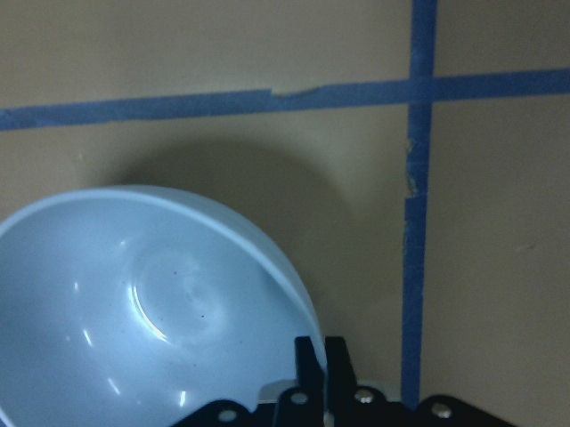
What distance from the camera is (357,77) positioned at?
167mm

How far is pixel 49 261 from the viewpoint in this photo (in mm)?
173

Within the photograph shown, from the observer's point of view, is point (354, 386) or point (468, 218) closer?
point (354, 386)

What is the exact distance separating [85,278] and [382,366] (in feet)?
0.477

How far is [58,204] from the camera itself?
155 millimetres

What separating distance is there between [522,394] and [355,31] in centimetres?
19.1

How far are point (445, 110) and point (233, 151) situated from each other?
89mm

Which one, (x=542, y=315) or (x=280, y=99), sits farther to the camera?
(x=542, y=315)

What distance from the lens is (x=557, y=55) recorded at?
0.159 metres

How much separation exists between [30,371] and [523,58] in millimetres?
235

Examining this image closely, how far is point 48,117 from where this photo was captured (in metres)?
0.181

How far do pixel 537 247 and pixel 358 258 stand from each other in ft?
0.258

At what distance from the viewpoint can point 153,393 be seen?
0.196 metres

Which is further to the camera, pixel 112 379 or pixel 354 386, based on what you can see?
pixel 112 379

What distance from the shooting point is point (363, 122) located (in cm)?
17.2

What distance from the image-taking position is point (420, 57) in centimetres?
16.3

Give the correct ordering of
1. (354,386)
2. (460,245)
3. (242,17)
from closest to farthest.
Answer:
(354,386)
(242,17)
(460,245)

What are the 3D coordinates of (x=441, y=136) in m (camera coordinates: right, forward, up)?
(0.061, 0.171, 0.031)

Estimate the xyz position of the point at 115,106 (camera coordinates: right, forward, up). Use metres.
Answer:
(-0.075, 0.177, 0.045)

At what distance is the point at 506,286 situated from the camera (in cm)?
19.0

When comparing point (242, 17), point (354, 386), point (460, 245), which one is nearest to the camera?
point (354, 386)

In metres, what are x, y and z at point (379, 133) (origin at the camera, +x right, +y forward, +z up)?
(0.036, 0.173, 0.033)

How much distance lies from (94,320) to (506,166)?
7.61 inches
